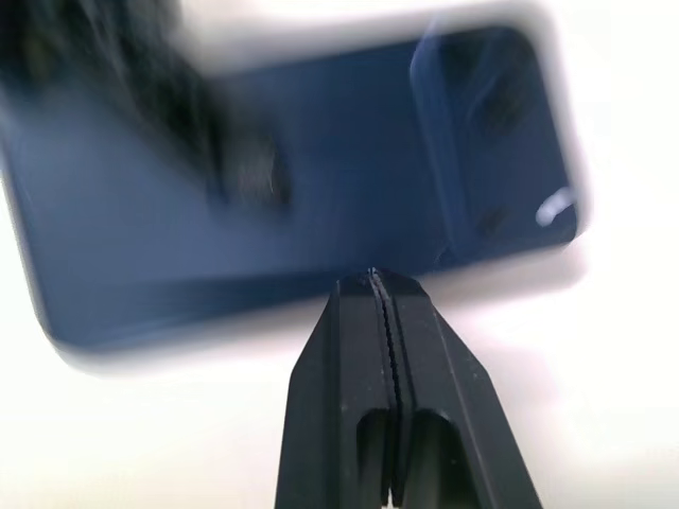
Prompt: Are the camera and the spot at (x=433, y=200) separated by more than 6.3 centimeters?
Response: yep

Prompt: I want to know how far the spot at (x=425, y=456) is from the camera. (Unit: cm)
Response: 5.9

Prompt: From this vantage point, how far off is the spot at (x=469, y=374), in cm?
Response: 6.4

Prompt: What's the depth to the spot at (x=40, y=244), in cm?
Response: 9.6

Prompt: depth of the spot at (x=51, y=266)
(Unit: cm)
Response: 9.7

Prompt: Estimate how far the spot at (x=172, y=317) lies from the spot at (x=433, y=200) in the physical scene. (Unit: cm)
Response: 6.8

